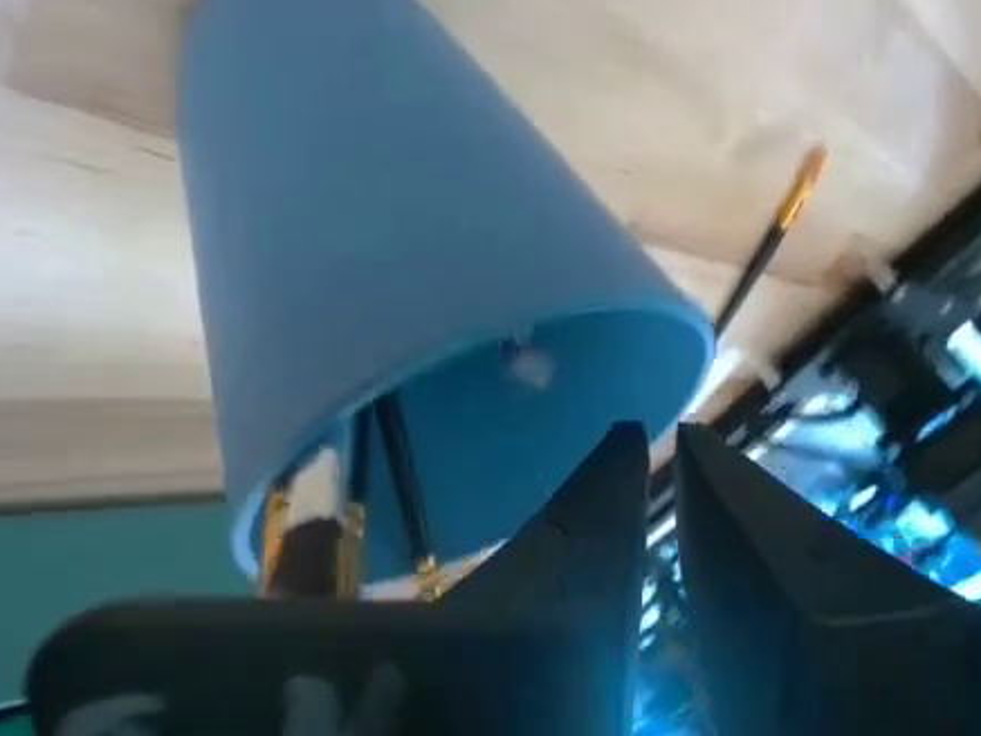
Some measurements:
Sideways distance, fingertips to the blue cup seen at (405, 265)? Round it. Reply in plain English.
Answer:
The TCP must translate sideways to align with the blue cup seen at (405, 265), by 4 centimeters left.
